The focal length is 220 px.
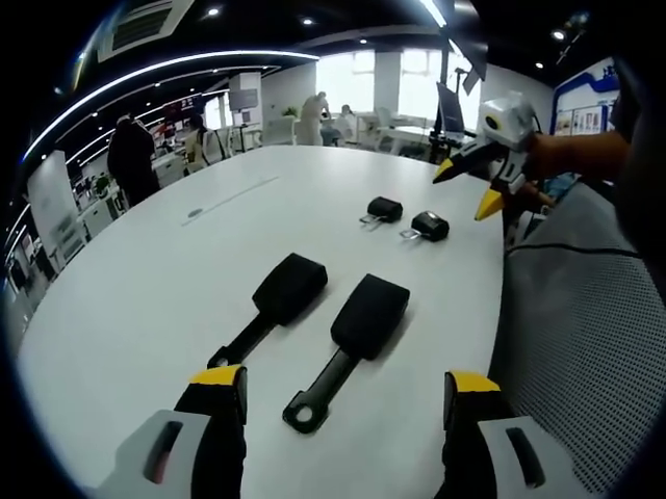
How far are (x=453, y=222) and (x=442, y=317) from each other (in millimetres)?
217

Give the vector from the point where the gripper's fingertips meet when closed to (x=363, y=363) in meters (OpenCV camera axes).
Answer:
(0.015, 0.026, 0.062)

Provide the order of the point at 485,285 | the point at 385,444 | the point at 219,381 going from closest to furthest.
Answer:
the point at 219,381 < the point at 385,444 < the point at 485,285

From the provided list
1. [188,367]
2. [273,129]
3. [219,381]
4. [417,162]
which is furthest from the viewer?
[273,129]

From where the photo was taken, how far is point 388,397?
15.3cm

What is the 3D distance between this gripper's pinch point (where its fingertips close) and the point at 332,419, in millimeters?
66

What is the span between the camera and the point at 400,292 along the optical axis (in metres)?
0.196

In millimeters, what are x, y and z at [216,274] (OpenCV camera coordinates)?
(-167, 13, 260)

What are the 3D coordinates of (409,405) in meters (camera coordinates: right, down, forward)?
(0.054, 0.113, 0.146)

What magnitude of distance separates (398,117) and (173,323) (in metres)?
4.286

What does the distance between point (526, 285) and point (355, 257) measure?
235 mm

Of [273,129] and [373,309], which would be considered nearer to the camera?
[373,309]

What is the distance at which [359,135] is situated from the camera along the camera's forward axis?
347.9 centimetres

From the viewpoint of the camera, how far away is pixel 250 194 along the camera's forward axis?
0.452 metres

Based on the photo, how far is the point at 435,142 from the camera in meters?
0.821

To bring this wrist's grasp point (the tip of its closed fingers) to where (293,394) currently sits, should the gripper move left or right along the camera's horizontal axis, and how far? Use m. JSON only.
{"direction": "left", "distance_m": 0.043}

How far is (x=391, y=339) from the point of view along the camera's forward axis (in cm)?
19.5

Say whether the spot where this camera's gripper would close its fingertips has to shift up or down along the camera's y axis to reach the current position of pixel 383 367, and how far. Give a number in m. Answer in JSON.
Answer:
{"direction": "down", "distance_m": 0.030}

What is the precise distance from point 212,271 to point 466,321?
319 mm

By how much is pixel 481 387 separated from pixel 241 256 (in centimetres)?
30.4

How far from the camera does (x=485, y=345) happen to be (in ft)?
0.591

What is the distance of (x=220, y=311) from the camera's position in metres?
0.216

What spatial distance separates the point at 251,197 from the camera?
17.52 inches

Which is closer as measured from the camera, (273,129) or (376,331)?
(376,331)

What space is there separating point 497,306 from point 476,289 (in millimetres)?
36

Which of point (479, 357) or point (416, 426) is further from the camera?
point (479, 357)

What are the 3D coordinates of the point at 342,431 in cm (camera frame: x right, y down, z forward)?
(0.0, 12.6, 13.2)
